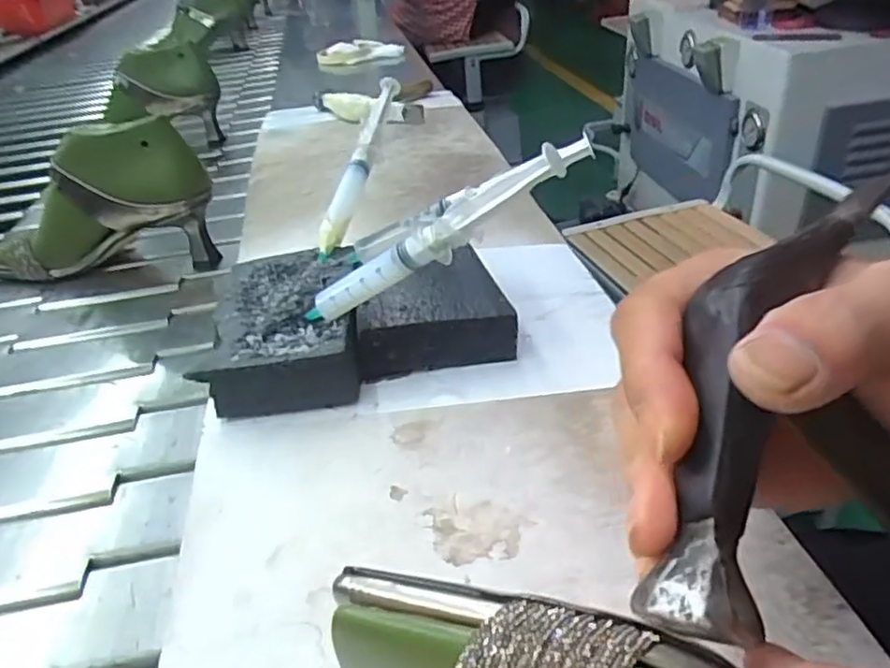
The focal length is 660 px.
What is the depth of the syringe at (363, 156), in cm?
46.4
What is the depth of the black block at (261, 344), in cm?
39.1
